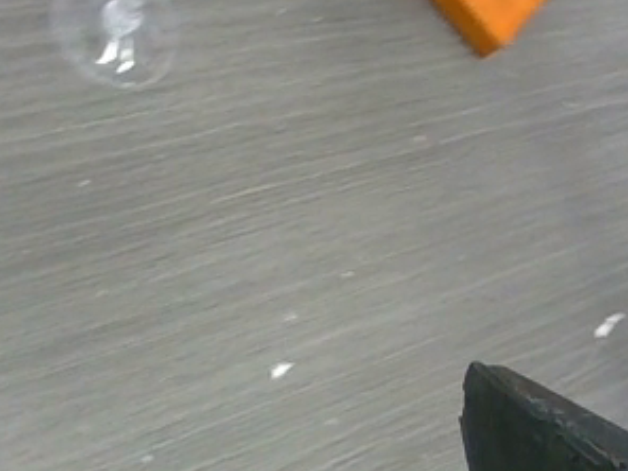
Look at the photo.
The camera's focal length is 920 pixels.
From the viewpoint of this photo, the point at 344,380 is 0.468 m away.
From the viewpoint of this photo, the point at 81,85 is 0.440 m away.
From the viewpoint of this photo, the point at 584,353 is 0.562 m away.
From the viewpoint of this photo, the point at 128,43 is 0.461 m away.
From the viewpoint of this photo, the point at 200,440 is 0.417 m away.
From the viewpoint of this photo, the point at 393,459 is 0.470 m away.
